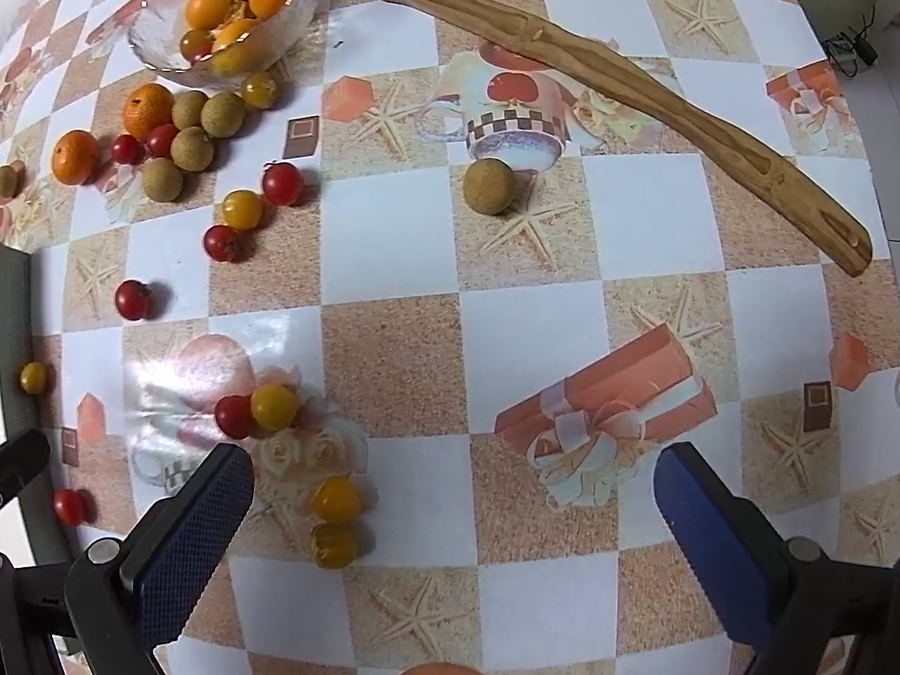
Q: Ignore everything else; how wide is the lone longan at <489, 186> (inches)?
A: 1.0 inches
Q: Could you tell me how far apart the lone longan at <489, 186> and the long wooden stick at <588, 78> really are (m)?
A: 0.086 meters
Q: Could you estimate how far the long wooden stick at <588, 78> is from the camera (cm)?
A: 21.9 centimeters
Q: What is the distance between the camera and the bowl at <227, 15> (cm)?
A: 23.4 centimeters
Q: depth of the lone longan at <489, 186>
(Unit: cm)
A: 20.5 centimeters
